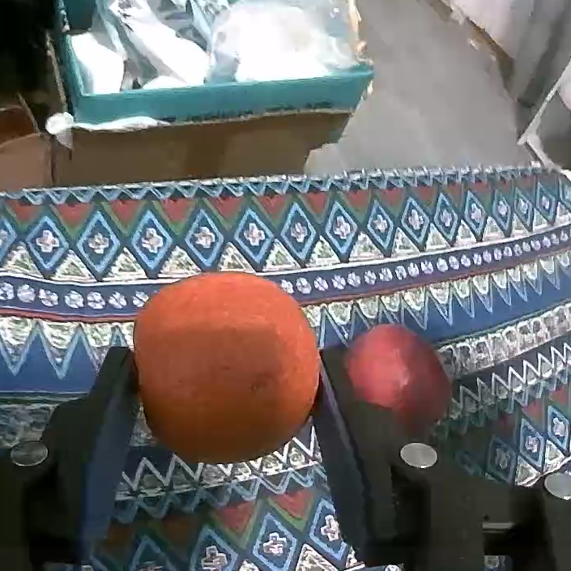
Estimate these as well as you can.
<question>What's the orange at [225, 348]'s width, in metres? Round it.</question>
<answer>around 0.04 m</answer>
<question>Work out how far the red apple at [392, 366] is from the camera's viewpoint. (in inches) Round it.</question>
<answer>around 10 in</answer>
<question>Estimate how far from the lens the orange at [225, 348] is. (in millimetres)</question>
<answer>around 97 mm</answer>
